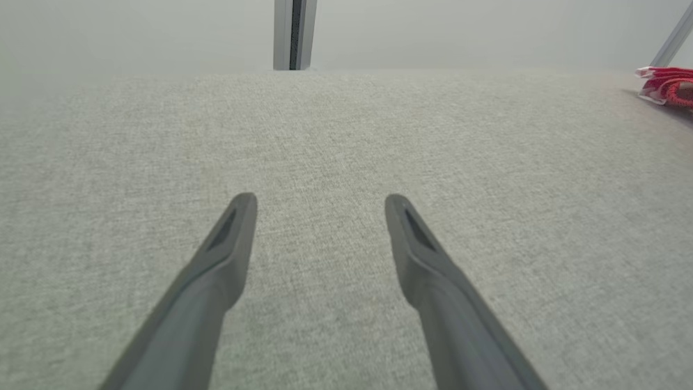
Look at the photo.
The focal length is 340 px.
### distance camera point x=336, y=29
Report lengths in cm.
Looks like 57.7 centimetres.

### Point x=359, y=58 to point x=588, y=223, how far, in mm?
Straight line: 535 millimetres.

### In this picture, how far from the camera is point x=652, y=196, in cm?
Around 20.6 centimetres.

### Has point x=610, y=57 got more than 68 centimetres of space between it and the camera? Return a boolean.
True

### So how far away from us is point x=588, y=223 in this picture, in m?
0.177 metres, roughly.

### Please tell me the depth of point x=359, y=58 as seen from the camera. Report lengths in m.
The camera is 0.628 metres from point x=359, y=58.

